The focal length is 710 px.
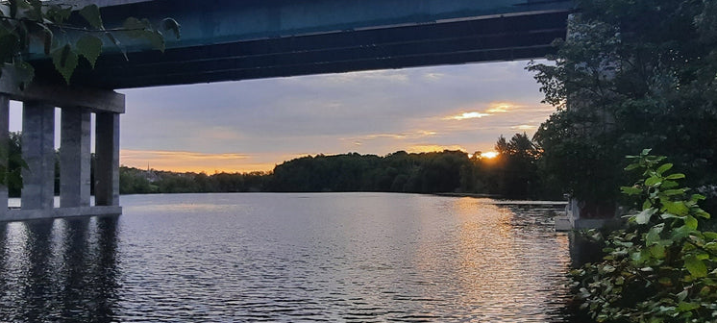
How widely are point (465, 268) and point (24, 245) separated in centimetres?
2297

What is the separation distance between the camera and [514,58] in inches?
2139

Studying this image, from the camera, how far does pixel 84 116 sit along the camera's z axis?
65.0m

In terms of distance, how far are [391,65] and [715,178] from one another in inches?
1188

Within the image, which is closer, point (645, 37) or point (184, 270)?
point (184, 270)

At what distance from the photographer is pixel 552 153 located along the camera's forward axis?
33038mm

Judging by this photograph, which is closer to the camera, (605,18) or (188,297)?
(188,297)

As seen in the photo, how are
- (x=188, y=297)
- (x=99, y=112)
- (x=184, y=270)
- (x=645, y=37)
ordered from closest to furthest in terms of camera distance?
(x=188, y=297), (x=184, y=270), (x=645, y=37), (x=99, y=112)

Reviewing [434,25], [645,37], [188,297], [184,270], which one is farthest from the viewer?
[434,25]

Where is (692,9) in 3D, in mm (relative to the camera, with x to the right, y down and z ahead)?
(14650, -6677, 30940)

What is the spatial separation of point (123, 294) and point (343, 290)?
6.39 meters

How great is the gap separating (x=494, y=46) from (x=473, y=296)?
33432mm

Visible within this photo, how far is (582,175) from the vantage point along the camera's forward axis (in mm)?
33038

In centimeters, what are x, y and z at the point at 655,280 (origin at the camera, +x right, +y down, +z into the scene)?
(222, 89, 528)

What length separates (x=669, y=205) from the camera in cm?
383

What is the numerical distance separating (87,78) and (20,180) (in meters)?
63.1

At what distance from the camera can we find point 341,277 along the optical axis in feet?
81.2

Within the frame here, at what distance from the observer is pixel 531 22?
139ft

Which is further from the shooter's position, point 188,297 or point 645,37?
point 645,37

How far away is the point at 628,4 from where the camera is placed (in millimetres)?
31200

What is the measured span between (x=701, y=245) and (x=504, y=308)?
48.4ft

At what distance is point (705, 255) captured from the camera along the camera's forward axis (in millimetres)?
3946

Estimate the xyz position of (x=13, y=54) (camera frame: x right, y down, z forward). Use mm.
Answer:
(-1299, -405, 2719)
